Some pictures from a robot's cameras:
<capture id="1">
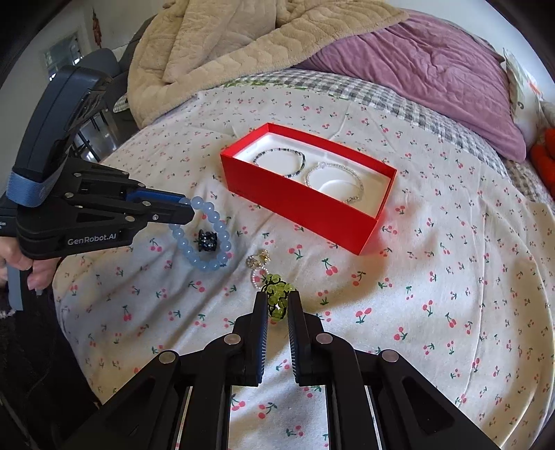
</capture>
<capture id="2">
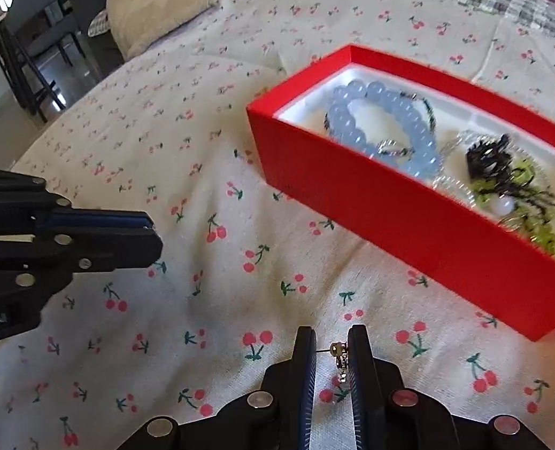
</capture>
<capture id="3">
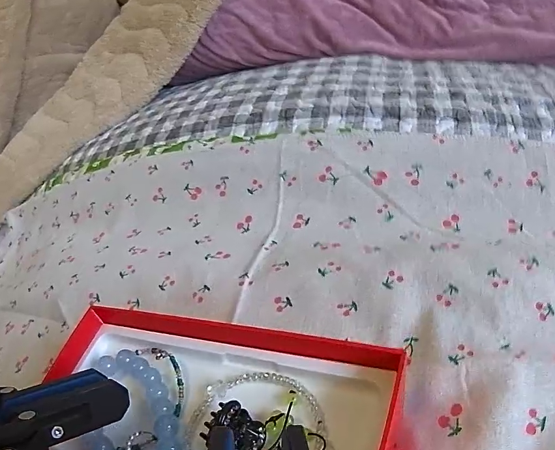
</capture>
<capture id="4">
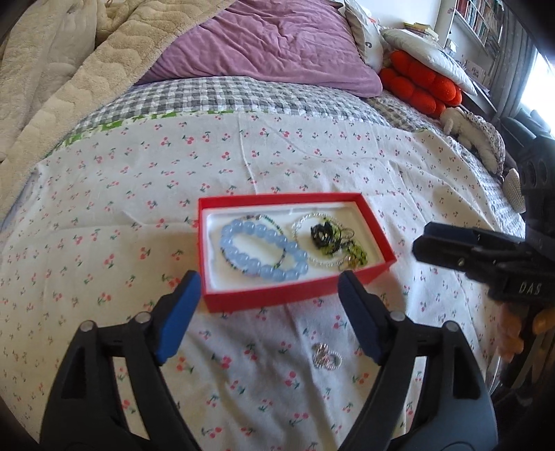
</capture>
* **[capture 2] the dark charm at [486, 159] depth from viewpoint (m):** 0.12
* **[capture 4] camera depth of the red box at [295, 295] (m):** 0.18
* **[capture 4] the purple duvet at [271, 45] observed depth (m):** 0.45
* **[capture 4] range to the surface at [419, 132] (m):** 0.41
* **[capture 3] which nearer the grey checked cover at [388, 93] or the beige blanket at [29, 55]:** grey checked cover
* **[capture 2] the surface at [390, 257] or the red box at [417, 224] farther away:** surface at [390, 257]
